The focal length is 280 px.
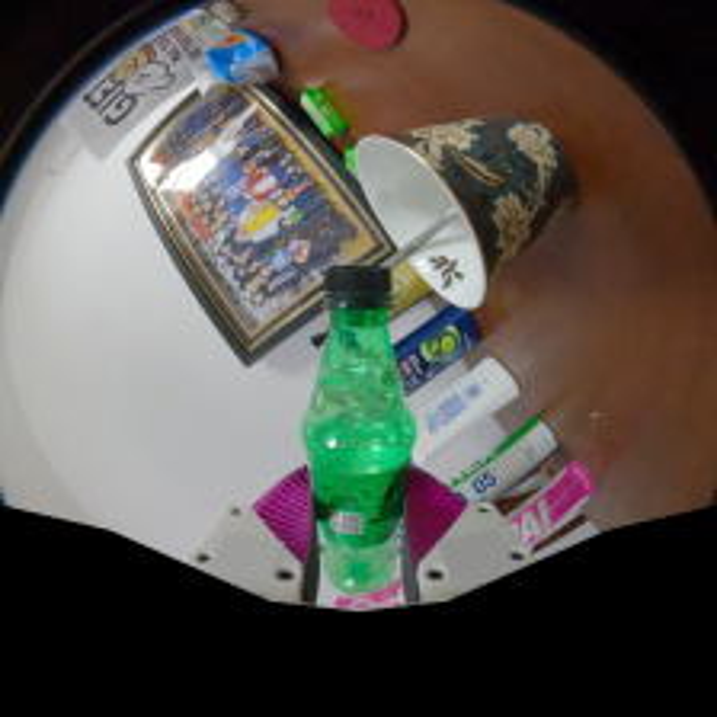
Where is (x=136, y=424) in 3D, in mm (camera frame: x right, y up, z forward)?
(-595, -178, 548)

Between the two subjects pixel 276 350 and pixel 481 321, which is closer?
pixel 481 321

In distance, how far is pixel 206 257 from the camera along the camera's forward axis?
443mm

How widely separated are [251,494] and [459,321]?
0.637 metres

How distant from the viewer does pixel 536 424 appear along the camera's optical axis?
331 mm

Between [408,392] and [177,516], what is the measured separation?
826 mm

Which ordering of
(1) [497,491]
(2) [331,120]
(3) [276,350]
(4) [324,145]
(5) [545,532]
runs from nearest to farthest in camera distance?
1. (5) [545,532]
2. (2) [331,120]
3. (1) [497,491]
4. (4) [324,145]
5. (3) [276,350]

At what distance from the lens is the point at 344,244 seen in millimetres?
427

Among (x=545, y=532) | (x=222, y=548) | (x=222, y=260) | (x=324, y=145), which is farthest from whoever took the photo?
(x=222, y=260)

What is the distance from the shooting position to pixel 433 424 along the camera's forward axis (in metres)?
0.373

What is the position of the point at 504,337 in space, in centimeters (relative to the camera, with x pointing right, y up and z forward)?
(18.0, 2.5, 31.5)

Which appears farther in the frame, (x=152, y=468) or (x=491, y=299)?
(x=152, y=468)

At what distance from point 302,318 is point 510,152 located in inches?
16.16

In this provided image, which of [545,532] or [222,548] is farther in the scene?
[545,532]

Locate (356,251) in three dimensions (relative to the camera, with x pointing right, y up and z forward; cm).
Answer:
(-0.3, 17.1, 42.9)

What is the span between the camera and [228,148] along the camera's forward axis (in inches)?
14.22

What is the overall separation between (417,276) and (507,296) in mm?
139

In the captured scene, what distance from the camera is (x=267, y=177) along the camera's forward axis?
38.6 centimetres

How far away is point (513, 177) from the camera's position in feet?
0.259

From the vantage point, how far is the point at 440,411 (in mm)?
381

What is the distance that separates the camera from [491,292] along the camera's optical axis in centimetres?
27.9

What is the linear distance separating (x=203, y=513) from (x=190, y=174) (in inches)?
34.23

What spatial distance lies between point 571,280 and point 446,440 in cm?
27.7
